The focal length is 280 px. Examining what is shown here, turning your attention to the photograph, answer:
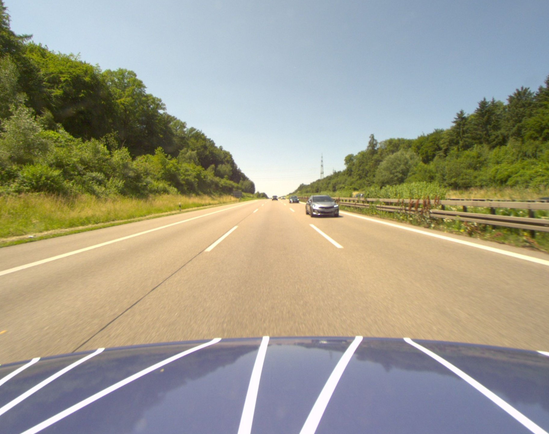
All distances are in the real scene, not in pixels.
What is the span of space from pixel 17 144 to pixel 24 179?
273cm

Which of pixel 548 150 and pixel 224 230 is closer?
pixel 224 230

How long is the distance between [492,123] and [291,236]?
291 ft

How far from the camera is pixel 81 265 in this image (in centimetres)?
693

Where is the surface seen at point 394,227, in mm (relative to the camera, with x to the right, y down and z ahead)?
(5450, 458, 12896)

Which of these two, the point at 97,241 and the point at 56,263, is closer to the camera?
the point at 56,263

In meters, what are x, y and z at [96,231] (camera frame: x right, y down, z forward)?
(-9.26, 0.70, 14.00)

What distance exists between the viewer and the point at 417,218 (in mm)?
12394

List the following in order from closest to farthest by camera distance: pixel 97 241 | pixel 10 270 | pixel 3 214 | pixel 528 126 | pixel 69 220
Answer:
pixel 10 270 → pixel 97 241 → pixel 3 214 → pixel 69 220 → pixel 528 126

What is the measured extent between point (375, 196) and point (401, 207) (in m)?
3.52

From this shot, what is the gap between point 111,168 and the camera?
30218 mm

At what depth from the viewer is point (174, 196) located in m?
37.1

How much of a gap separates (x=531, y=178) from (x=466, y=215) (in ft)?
132

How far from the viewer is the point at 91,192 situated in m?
21.6

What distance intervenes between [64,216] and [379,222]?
18256 millimetres

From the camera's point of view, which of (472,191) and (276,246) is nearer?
(276,246)

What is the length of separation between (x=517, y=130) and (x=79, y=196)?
8776cm

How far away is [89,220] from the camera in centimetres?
1715

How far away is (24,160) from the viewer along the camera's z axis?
18.6 meters

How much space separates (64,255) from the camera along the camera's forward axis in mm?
8101

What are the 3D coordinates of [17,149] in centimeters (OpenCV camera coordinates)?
(-1744, -458, 1780)

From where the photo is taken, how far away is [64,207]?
17.0m

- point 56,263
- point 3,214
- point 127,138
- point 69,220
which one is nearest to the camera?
point 56,263
